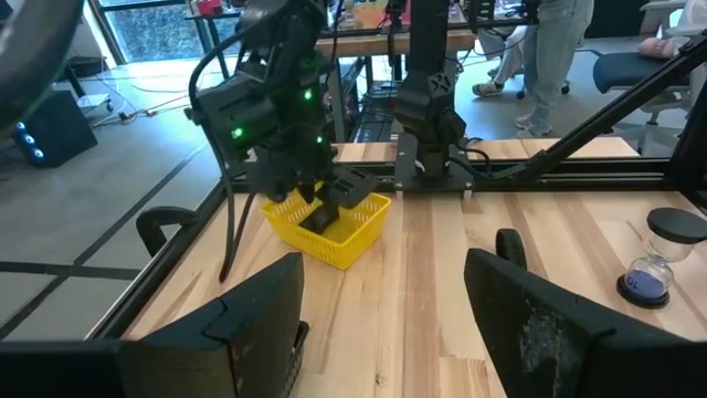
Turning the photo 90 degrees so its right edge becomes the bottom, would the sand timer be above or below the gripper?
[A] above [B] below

B

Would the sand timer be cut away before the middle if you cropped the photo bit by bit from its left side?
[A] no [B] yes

A

